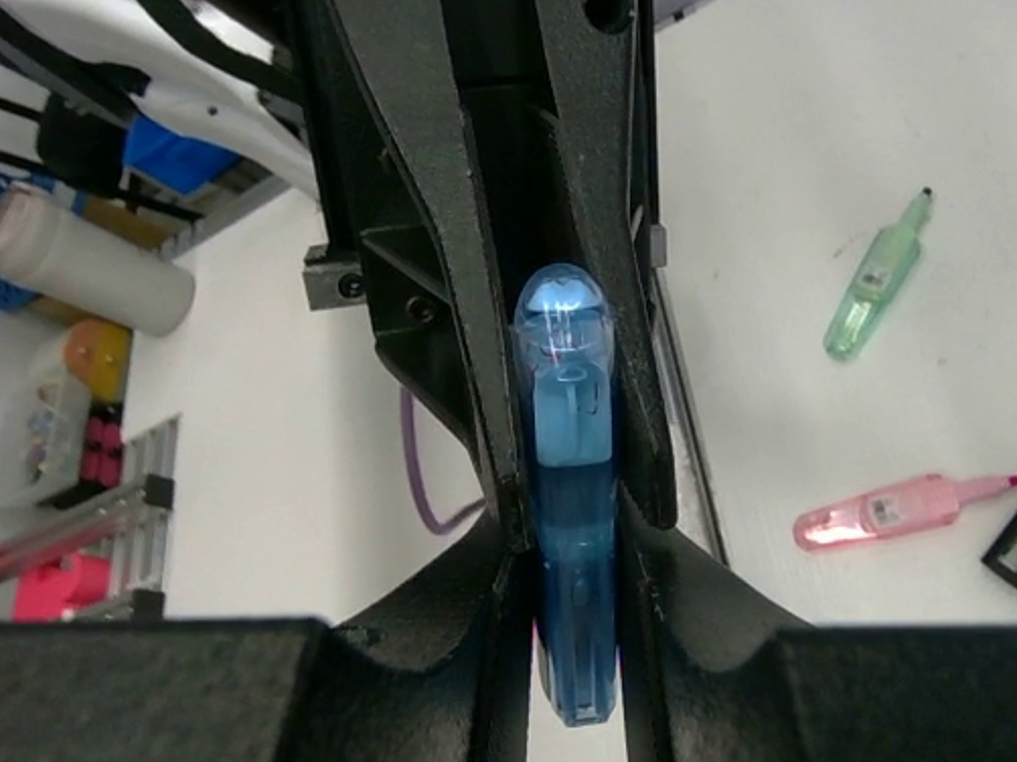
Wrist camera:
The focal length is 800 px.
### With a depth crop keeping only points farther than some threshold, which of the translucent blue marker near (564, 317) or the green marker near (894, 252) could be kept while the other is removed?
the green marker

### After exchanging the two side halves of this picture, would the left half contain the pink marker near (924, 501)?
yes

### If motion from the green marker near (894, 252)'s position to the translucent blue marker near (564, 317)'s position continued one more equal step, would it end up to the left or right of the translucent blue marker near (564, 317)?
left

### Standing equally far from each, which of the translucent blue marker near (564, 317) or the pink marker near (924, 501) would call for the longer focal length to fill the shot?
the translucent blue marker

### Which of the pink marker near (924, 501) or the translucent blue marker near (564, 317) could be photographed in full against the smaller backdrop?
the translucent blue marker

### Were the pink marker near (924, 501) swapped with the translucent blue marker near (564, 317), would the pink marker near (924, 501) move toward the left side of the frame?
yes

